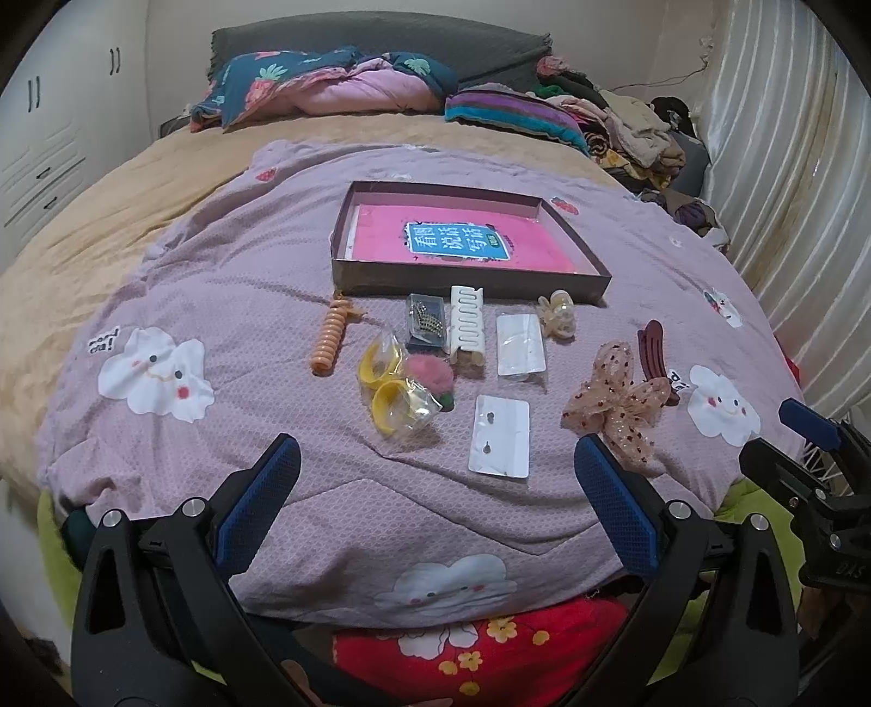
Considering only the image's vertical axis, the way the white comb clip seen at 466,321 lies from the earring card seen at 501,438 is up.
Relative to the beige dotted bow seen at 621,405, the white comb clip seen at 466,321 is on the left in the image.
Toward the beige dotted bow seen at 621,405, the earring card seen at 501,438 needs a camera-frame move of 11cm to the right, 1cm up and 2cm forward.
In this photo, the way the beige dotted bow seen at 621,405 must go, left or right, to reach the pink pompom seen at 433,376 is left.
